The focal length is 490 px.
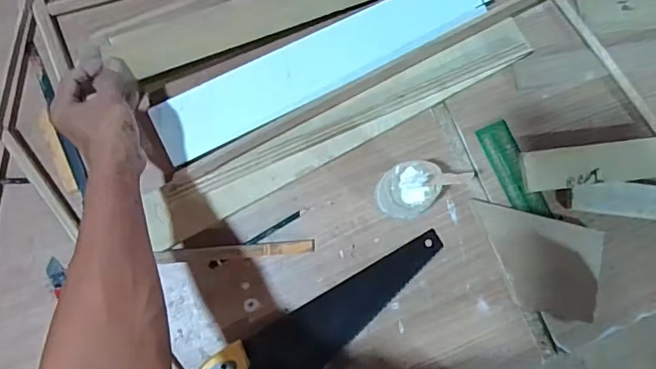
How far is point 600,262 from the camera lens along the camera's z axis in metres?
0.611

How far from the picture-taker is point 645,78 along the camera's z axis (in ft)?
2.248

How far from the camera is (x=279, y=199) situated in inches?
24.48

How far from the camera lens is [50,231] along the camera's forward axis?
0.629 meters

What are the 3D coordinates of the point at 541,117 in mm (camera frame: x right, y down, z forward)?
(291, -92, 657)

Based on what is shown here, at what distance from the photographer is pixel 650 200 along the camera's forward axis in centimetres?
63.6

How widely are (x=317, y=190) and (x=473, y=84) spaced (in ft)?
0.829

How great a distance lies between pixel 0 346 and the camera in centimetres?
61.4

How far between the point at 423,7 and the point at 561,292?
1.320 ft

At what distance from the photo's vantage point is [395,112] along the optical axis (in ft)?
2.053

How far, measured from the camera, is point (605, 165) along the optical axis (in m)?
0.624

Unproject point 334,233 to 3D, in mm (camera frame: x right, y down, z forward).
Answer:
(9, 61, 624)

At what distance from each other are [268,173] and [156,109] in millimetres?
160

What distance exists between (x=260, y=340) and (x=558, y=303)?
1.253 ft

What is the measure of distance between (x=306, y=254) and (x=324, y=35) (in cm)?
28.6

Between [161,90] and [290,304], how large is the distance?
0.320 metres

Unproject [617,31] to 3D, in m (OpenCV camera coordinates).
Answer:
(0.407, -0.216, 0.671)

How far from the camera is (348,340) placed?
603 mm
